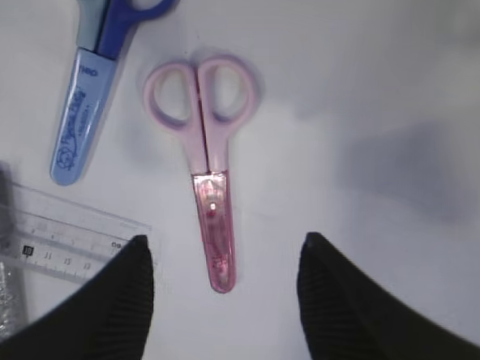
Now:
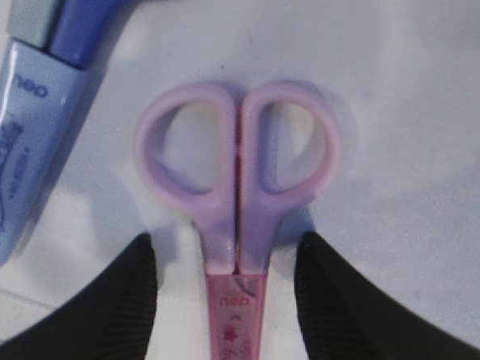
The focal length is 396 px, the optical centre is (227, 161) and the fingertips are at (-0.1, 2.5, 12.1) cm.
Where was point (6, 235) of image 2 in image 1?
[78, 159]
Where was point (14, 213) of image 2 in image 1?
[82, 145]
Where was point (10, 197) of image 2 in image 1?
[79, 135]
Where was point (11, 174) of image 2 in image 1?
[80, 121]
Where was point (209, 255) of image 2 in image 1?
[191, 163]
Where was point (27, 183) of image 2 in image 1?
[88, 125]
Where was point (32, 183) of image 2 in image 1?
[90, 126]
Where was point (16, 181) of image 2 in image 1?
[82, 125]
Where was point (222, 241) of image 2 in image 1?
[198, 153]
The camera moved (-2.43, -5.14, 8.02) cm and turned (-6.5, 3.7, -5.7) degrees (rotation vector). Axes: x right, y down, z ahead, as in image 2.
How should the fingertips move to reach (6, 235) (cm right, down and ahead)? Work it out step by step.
In image 1: (78, 159)
Lens distortion: small
With the camera's turn undone = (78, 159) rotated by (6.5, -3.7, 5.7) degrees = (50, 97)
Parallax in y = 97 − 235 = -138 px
Pixels from centre = 97 − 161 = -64 px
Depth = (focal length × move down − pixels from centre × move ahead) ÷ parallax = (396 × (-5.14) − (-64) × 8.02) ÷ (-138) = (-2035.44 − (-513.28)) ÷ (-138) = -1522.16 ÷ (-138) = 11.0 cm
Right of the camera = (x − centre x) × depth ÷ focal length = (6 − 227) × 11.0 ÷ 396 = -6.1 cm
Down from the camera = (y − centre y) × depth ÷ focal length = (235 − 161) × 11.0 ÷ 396 = 2.1 cm
From the fingertips = (right, down, depth) − fingertips = (-6.1, 2.1, 11.0) − (-0.1, 2.5, 12.1) = (-6.0, -0.4, -1.1) cm
Between the fingers? no
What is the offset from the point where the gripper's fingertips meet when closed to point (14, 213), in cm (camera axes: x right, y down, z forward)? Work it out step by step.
In image 1: (82, 145)
Lens distortion: small
With the camera's turn undone = (82, 145) rotated by (6.5, -3.7, 5.7) degrees = (55, 82)
Parallax in y = 82 − 213 = -131 px
Pixels from centre = 82 − 161 = -79 px
Depth = (focal length × move down − pixels from centre × move ahead) ÷ parallax = (396 × (-5.14) − (-79) × 8.02) ÷ (-131) = (-2035.44 − (-633.58)) ÷ (-131) = -1401.86 ÷ (-131) = 10.7 cm
Right of the camera = (x − centre x) × depth ÷ focal length = (14 − 227) × 10.7 ÷ 396 = -5.8 cm
Down from the camera = (y − centre y) × depth ÷ focal length = (213 − 161) × 10.7 ÷ 396 = 1.4 cm
From the fingertips = (right, down, depth) − fingertips = (-5.8, 1.4, 10.7) − (-0.1, 2.5, 12.1) = (-5.7, -1.1, -1.4) cm
Between the fingers? no
